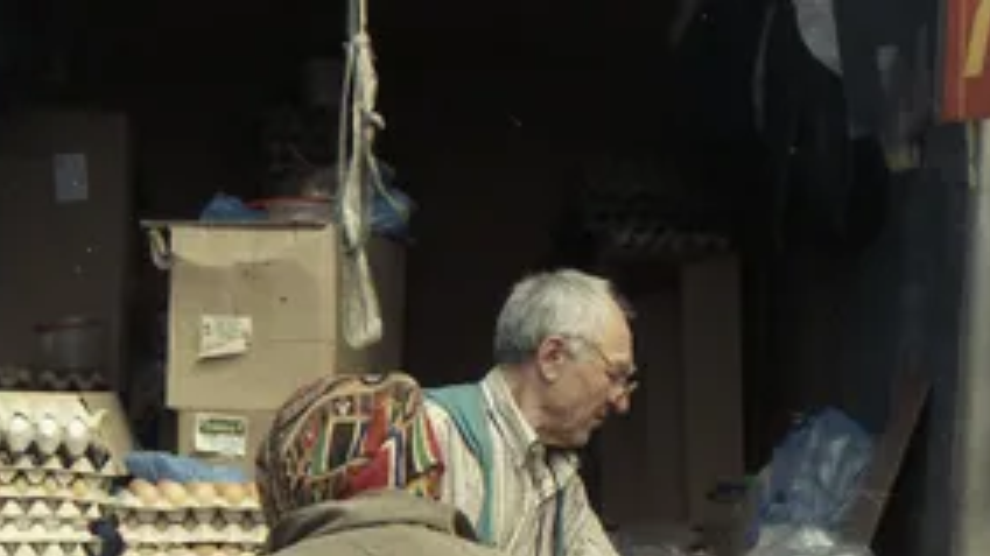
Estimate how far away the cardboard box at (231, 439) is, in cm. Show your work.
Opposite edges: (175, 426), (270, 426)
Actual size ≈ 23.3 cm
Size in the image = 270 − 175 = 95 px
Focal length ≈ 2910 px
Depth = focal length × actual size / size in the image = 2910 × 23.3 / 95 = 713.7 cm
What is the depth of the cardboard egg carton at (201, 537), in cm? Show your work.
Opposite edges: (121, 538), (265, 537)
Actual size ≈ 32.9 cm
Size in the image = √((265 − 121)² + (538 − 537)²) = 144 px
Depth = focal length × actual size / size in the image = 2910 × 32.9 / 144 = 664.9 cm
